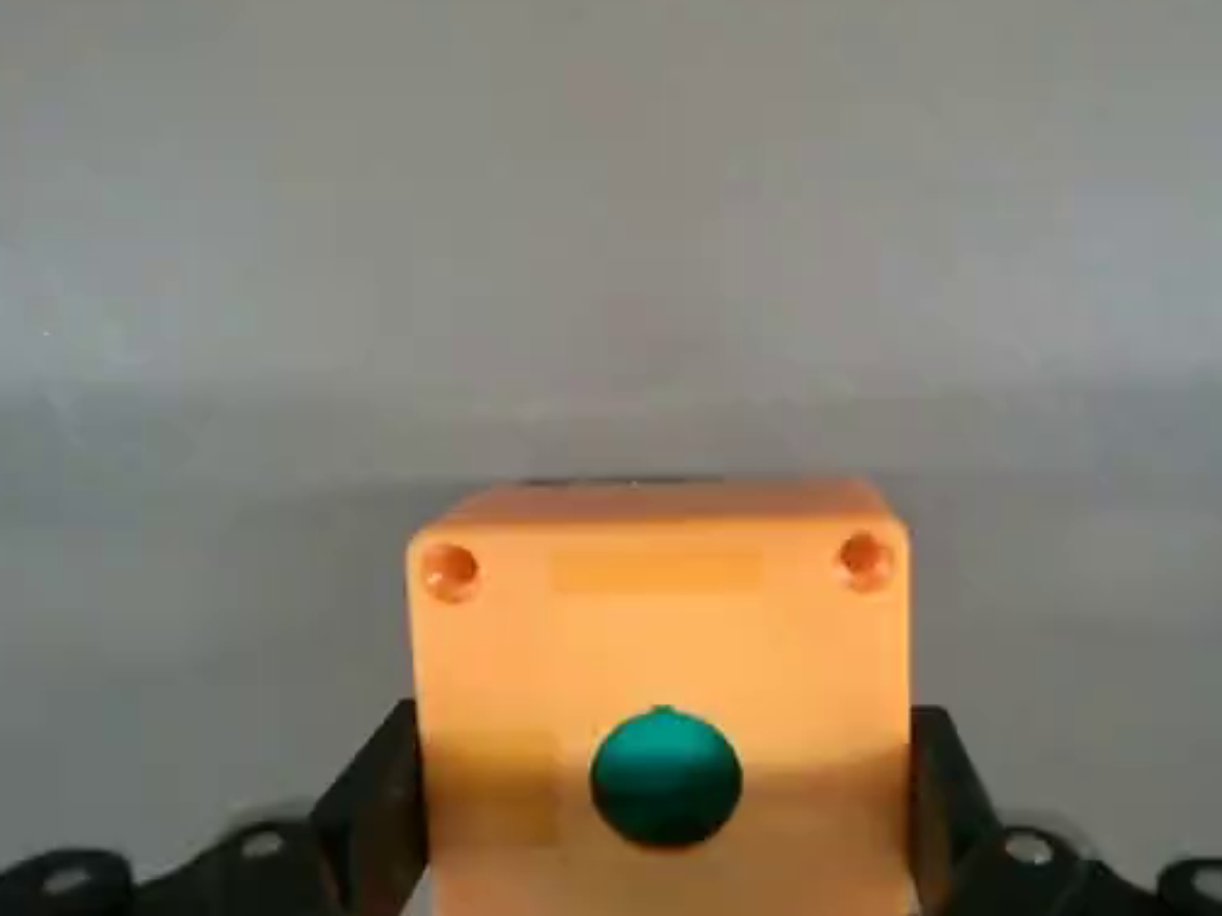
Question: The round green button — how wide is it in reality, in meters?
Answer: 0.022 m

